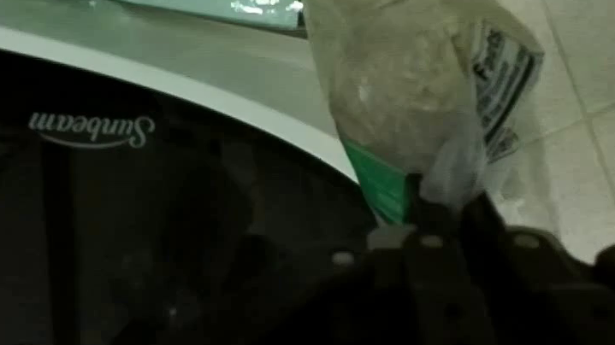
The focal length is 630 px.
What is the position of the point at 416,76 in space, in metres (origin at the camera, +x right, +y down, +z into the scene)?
(0.026, -0.023, 0.151)

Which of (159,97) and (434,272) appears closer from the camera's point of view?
(434,272)

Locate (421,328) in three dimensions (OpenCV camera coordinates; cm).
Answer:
(1.7, 2.3, 9.4)

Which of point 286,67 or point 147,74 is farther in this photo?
point 286,67

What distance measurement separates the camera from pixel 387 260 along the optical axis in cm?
12.9

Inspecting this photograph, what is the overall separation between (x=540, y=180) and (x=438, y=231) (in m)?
0.20

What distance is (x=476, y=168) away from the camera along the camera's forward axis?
0.493 feet

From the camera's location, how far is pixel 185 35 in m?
0.26

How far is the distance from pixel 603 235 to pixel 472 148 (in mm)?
171

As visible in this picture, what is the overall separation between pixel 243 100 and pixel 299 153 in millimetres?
43

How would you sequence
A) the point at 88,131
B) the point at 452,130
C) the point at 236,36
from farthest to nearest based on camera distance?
the point at 236,36 > the point at 88,131 > the point at 452,130

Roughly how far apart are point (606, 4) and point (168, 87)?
0.21 meters

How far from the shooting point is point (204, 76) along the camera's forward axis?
0.851ft

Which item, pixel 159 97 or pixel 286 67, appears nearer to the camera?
pixel 159 97

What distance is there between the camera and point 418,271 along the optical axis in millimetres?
115

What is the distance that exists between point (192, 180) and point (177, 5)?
0.238ft

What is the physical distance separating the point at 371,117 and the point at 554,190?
18.5 cm

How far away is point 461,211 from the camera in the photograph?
0.483ft

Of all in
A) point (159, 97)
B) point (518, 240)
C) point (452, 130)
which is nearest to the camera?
point (518, 240)

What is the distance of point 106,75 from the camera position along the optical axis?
9.52 inches

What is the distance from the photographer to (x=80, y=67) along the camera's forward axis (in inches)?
9.26

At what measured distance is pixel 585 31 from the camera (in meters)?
0.30

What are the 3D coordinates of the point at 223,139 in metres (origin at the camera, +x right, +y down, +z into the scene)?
(-0.036, -0.014, 0.271)
